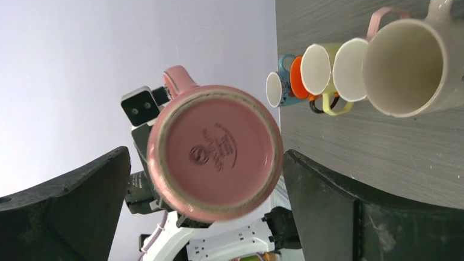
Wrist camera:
With the camera turned upside down around its lens axis, which side of the cream mug at (415, 67) would the pink ceramic mug at (215, 149) be on, left or right? Return JSON.
=> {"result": "right"}
Filling the blank in 'the pink ceramic mug at (215, 149) is to the ___ of the cream mug at (415, 67)', which word makes it true, right or left? Return JSON.
=> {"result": "left"}
Suppose a depth sensor's output is colored so far things are bright and near things are dark. Which of the cream mug at (415, 67) or the pink ceramic mug at (215, 149) shows up darker? Return JSON.
=> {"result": "the pink ceramic mug"}
Suppose you skip the pink ceramic mug at (215, 149) except when it is farther from the camera than the cream mug at (415, 67). Do you skip the pink ceramic mug at (215, 149)? Return JSON.
=> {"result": "yes"}
